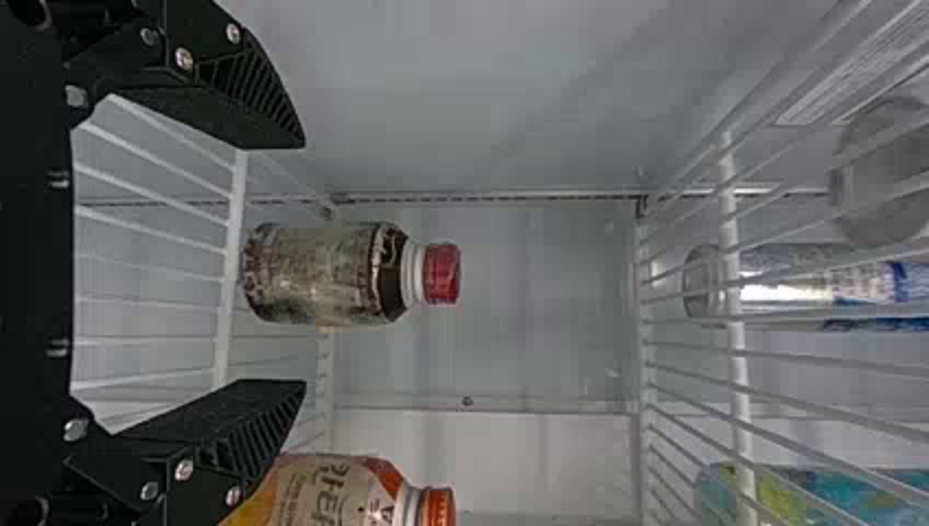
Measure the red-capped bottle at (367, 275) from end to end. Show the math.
Real size ≈ 12.8 cm
Endpoints: (242, 275), (459, 275)
Size in the image = 459 - 242 = 217 px
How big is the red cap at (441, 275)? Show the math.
Real size ≈ 3.6 cm
Endpoints: (441, 244), (441, 303)
Size in the image = 303 - 244 = 59 px
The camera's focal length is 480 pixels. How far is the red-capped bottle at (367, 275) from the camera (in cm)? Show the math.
Depth = focal length * real size / size in the image = 480 * 12.8 / 217 = 28.3 cm
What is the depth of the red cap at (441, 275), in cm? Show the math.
Depth = focal length * real size / size in the image = 480 * 3.6 / 59 = 29.3 cm
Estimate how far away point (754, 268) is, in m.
0.265
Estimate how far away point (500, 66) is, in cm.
21.9
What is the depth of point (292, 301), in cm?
28.0
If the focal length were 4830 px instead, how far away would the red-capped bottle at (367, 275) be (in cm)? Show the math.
Depth = focal length * real size / size in the image = 4830 * 12.8 / 217 = 284.9 cm
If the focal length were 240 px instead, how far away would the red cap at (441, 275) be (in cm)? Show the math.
Depth = focal length * real size / size in the image = 240 * 3.6 / 59 = 14.6 cm
